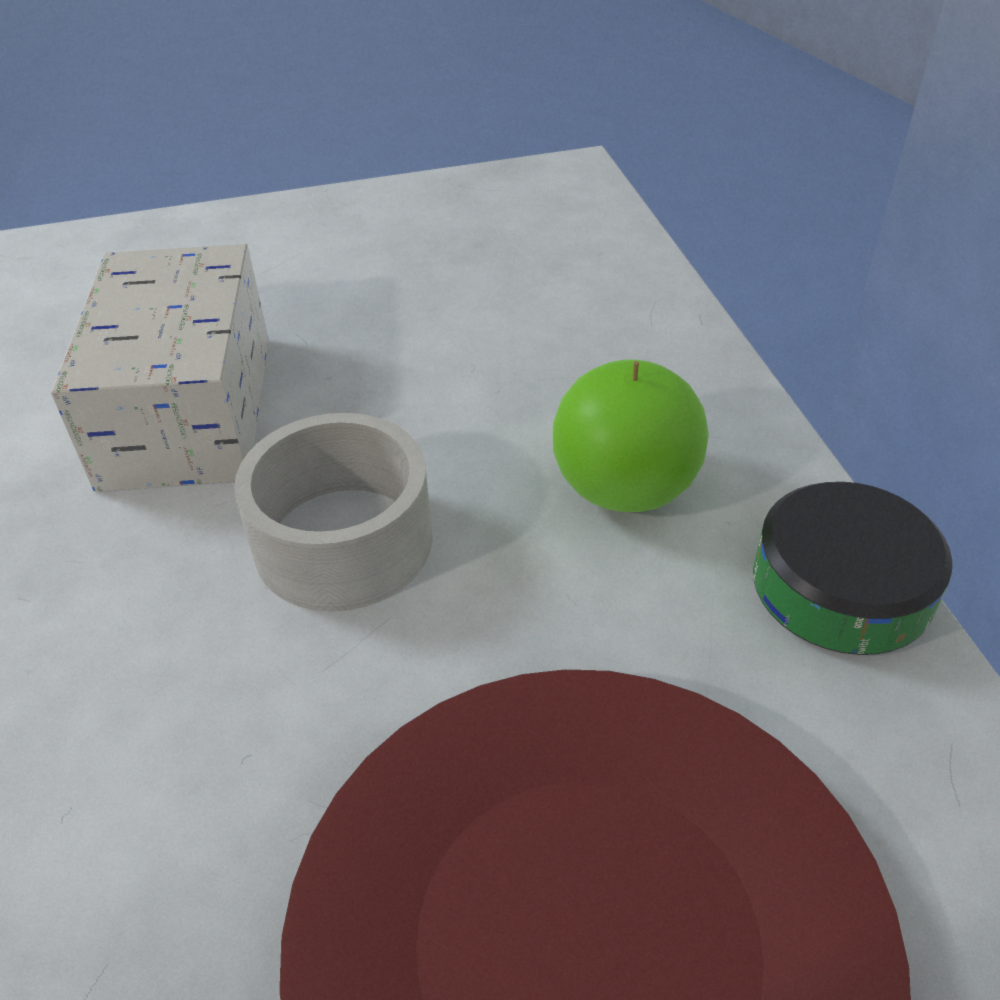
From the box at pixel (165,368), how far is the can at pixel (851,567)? 0.346 m
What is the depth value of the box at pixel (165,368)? 0.503 m
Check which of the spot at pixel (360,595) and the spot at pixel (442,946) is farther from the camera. the spot at pixel (360,595)
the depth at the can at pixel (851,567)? 0.445 m
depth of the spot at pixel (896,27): 2.897 m
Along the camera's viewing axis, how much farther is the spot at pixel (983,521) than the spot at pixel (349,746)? 0.481 m
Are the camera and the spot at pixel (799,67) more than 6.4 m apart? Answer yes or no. no
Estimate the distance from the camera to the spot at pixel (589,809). 0.399 m
